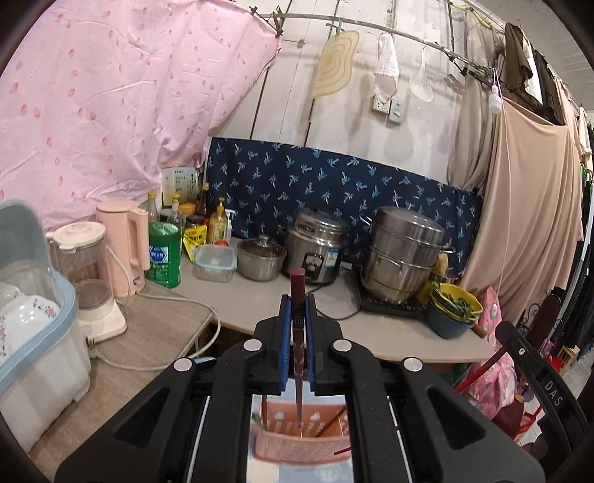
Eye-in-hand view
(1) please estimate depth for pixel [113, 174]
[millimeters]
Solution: about 495 millimeters
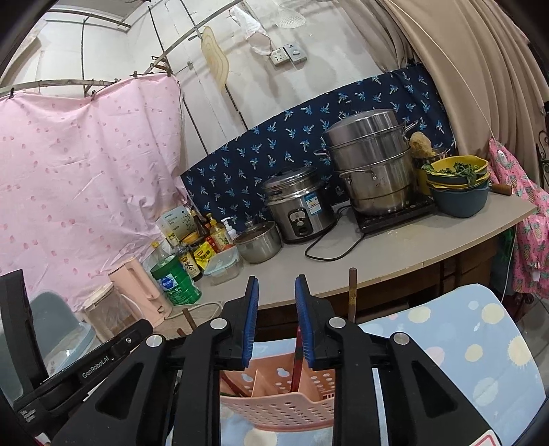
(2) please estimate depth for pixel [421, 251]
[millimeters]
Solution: about 451 millimeters
